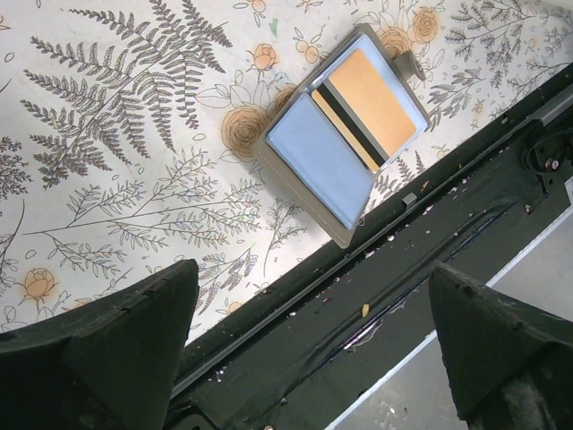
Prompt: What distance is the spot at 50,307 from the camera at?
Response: About 26.7cm.

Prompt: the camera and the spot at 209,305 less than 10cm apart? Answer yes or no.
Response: No.

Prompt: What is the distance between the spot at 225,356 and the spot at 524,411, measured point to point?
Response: About 27.1cm.

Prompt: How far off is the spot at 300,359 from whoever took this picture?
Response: About 34.0cm.

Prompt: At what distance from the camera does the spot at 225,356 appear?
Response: About 31.7cm.

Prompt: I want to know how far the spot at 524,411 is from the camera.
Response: About 7.6cm.

